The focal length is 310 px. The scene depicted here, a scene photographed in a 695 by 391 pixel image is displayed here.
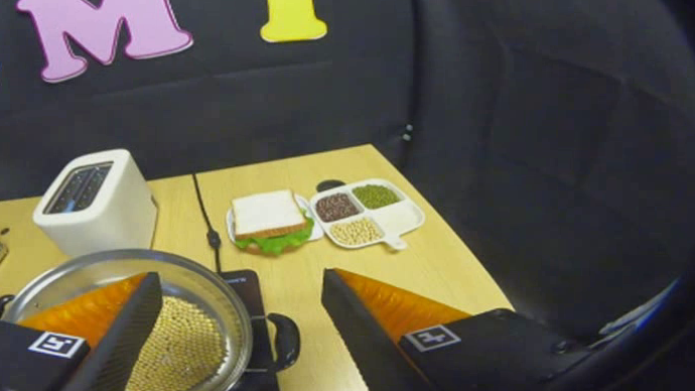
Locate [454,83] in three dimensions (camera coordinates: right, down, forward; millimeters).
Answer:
(301, -299, 680)

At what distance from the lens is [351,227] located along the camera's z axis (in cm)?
45.2

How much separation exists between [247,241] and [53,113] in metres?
0.53

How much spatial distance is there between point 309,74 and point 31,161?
0.71m

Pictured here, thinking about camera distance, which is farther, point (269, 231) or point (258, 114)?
point (258, 114)

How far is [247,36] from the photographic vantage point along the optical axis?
19.19 inches

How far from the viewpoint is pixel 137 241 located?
0.35 meters

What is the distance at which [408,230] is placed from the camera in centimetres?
45.7

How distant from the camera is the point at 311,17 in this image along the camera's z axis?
510 mm

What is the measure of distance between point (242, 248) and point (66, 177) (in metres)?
0.30

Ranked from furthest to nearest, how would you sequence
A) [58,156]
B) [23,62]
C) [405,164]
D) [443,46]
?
[405,164]
[443,46]
[58,156]
[23,62]

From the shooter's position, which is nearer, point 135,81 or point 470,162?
point 135,81

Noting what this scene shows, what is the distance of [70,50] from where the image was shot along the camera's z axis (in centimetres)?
32.1

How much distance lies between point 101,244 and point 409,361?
0.37m

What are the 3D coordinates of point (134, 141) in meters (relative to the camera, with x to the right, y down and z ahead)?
(-0.442, -0.129, 0.521)

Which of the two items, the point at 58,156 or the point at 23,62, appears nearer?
the point at 23,62

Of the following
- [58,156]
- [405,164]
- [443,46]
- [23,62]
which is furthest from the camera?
[405,164]

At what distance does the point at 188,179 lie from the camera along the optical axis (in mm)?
541

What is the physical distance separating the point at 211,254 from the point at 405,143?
0.63 metres

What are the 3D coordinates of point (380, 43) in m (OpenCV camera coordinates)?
(0.107, -0.379, 0.615)

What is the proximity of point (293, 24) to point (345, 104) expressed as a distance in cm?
24.2

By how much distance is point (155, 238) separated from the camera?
40.3 cm

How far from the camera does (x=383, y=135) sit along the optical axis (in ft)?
2.60
